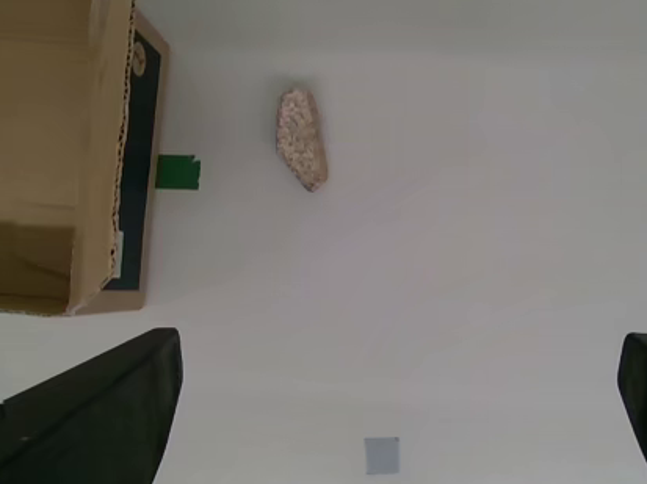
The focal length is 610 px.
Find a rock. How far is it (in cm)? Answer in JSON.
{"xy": [298, 121], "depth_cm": 40.7}
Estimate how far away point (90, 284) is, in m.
0.293
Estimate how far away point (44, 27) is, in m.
0.421
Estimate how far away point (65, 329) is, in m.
0.436
